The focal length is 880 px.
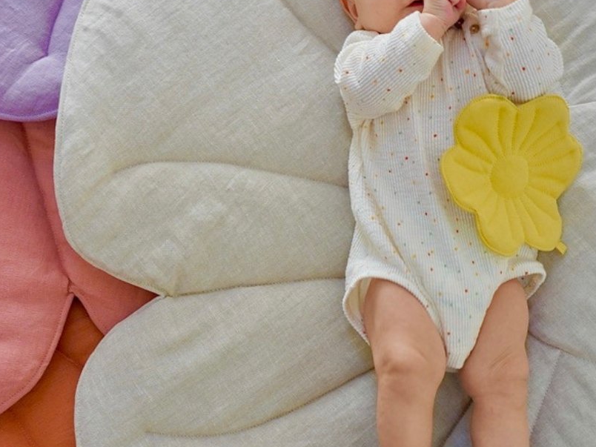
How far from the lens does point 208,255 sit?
44.0 inches

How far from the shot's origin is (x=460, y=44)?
1165 millimetres

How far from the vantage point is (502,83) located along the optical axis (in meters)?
1.14

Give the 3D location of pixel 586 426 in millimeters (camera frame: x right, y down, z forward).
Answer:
(333, 236, 1064)

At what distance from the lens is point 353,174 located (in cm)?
115

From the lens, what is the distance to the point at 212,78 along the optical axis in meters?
1.17

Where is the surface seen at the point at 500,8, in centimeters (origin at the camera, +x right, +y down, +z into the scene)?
(25, -26, 111)

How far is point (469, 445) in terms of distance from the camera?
1081mm

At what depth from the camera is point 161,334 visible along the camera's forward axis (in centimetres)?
110

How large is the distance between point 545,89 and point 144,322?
1.92 feet

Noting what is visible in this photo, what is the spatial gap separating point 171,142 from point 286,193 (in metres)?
0.16

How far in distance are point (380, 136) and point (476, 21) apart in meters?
0.18

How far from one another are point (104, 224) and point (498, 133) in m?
0.50

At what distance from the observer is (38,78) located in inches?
46.8

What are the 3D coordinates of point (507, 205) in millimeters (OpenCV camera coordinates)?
(251, -21, 1097)

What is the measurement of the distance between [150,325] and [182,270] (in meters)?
0.08

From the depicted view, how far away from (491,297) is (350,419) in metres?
0.22

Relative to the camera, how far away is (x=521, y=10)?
1.11 meters
